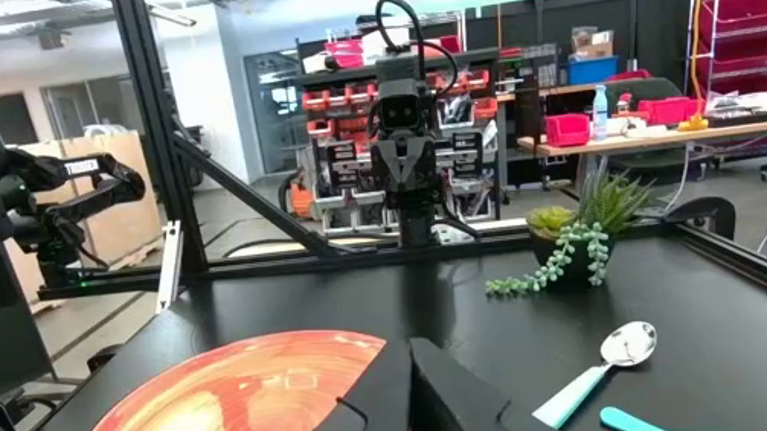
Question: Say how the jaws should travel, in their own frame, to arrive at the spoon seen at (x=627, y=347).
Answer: Right: 22.1cm / down: 15.0cm / forward: 27.3cm.

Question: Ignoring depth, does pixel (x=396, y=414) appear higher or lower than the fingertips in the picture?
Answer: Lower.

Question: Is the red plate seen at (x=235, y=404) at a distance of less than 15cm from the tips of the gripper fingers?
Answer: No.

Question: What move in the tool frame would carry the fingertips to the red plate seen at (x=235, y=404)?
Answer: Left: 12.0cm / down: 20.3cm / forward: 26.7cm.

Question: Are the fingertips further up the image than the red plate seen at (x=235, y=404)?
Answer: Yes.

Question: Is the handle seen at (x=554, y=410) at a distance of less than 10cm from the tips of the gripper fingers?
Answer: No.

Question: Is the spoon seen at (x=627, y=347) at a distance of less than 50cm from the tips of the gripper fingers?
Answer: Yes.

